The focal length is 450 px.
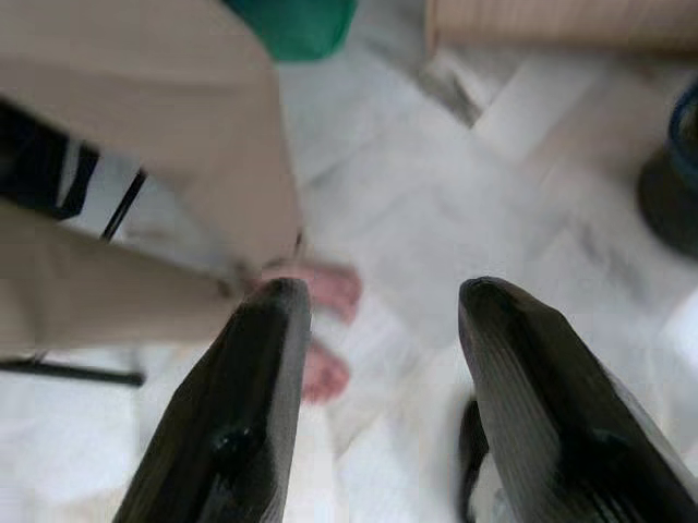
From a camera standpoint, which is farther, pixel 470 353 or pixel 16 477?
pixel 16 477

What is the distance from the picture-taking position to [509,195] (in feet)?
2.561

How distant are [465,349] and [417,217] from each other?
2.281ft

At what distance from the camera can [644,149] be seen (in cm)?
81.3

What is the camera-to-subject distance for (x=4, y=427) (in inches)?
32.22

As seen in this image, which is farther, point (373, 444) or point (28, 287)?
point (373, 444)

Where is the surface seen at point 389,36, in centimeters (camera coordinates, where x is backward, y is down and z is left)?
(-89.3, -46.0, -7.7)

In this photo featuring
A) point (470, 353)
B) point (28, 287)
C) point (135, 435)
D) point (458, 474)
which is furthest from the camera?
point (135, 435)

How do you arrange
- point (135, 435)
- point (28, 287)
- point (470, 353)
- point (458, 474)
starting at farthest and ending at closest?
point (135, 435) → point (458, 474) → point (28, 287) → point (470, 353)

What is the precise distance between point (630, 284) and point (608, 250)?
0.221ft

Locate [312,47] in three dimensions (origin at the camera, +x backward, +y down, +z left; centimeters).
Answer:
(-87.4, -42.8, 7.9)

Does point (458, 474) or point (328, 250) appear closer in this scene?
point (458, 474)

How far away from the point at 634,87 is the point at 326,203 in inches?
25.07

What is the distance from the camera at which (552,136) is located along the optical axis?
820 millimetres

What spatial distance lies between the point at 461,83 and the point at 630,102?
0.327 metres

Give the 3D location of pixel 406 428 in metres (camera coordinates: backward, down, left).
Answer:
(-0.670, 0.256, -0.082)

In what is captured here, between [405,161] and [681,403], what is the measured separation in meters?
0.579

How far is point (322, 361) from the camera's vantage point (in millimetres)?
697

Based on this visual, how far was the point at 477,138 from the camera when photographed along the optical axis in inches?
32.21

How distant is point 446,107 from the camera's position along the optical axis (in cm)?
84.0

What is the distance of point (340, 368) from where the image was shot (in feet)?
2.294

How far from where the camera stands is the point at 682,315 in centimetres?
66.8

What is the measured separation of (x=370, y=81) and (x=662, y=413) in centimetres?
75.6
